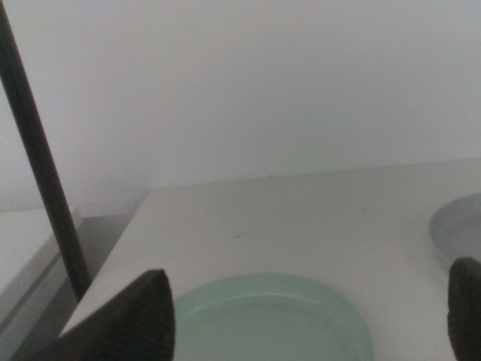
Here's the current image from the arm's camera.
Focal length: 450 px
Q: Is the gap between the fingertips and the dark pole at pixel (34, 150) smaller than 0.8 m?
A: yes
